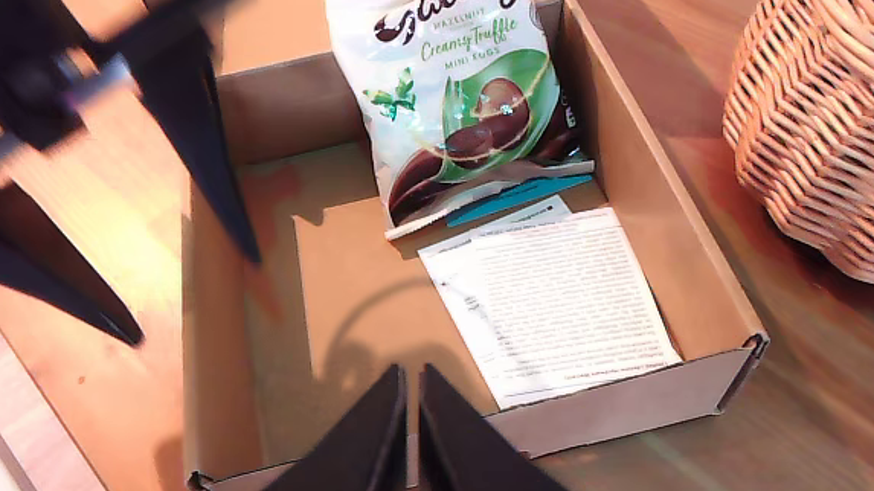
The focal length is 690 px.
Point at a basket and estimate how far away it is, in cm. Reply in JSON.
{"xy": [818, 86], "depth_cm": 25.2}
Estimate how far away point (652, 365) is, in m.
0.297
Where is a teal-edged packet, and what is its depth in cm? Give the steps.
Pixel: (520, 195)
Edges: (447, 223), (580, 174)
Apparent span = sqrt((580 - 447)^2 + (223 - 174)^2) = 142 px
Real span ≈ 7.5 cm
Distance from the camera = focal length * real span / apparent span = 690 * 7.5 / 142 = 36.4 cm
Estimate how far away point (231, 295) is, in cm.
32.0
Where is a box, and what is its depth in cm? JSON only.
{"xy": [620, 406], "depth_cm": 25.2}
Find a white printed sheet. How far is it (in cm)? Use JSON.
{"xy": [551, 301], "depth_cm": 32.2}
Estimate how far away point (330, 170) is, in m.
0.384
